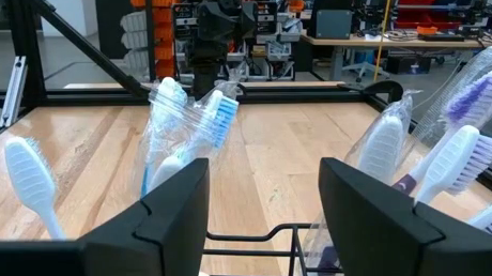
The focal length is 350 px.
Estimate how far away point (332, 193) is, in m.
0.094
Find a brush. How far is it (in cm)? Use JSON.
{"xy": [465, 157], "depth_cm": 14.3}
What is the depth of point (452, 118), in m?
0.151
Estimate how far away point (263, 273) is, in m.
0.309
